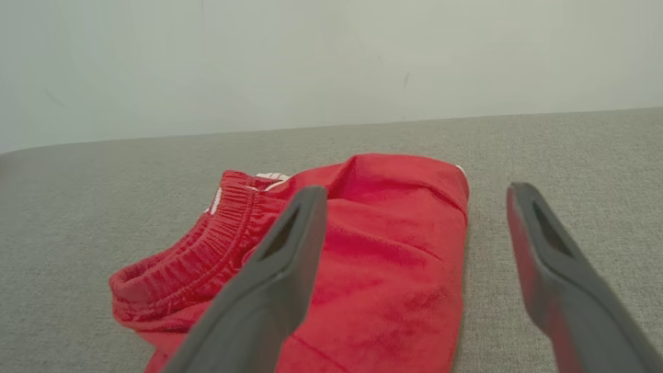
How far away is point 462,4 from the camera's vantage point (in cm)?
55.4

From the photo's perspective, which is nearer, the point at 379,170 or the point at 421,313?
the point at 421,313

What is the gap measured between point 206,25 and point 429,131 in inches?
16.05

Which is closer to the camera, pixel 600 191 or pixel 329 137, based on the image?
pixel 600 191

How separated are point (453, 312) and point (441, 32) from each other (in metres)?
0.471

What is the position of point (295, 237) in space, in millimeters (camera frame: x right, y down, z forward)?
(-7, 10, 96)

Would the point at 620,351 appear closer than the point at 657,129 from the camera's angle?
Yes

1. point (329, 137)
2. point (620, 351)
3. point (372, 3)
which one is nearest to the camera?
point (620, 351)

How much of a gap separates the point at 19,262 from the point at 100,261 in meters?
0.069

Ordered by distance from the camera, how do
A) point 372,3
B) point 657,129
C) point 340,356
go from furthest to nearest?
1. point 372,3
2. point 657,129
3. point 340,356

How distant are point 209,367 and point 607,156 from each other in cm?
34.4

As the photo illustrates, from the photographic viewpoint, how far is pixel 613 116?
390mm

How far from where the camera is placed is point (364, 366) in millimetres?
179

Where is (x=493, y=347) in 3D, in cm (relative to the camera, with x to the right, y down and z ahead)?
(7.7, 7.8, 20.4)

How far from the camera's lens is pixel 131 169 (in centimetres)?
48.5

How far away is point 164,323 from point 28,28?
742mm

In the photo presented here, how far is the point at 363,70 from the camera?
64.0 cm

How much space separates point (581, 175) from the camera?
0.984ft

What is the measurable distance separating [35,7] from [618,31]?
83.7 cm

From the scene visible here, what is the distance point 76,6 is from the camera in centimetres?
73.8

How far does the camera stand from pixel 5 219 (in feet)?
1.456

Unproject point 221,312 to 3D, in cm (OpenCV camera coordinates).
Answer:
(-1.8, 2.1, 8.0)

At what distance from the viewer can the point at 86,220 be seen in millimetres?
399
